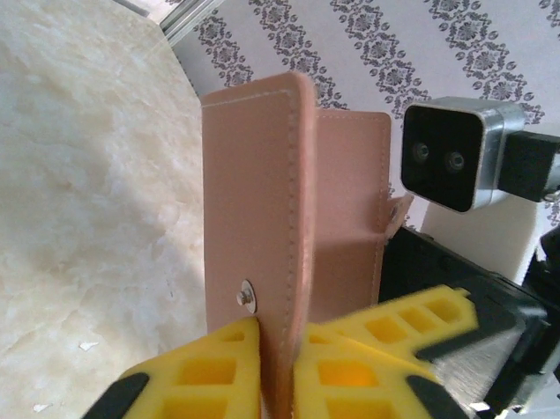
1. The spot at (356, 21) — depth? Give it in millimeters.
655 mm.
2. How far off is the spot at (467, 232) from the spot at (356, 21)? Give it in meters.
0.620 m.
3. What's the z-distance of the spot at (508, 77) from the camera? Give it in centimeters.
58.9 cm.
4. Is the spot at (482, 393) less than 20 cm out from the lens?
Yes.
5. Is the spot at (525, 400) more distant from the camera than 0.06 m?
Yes.
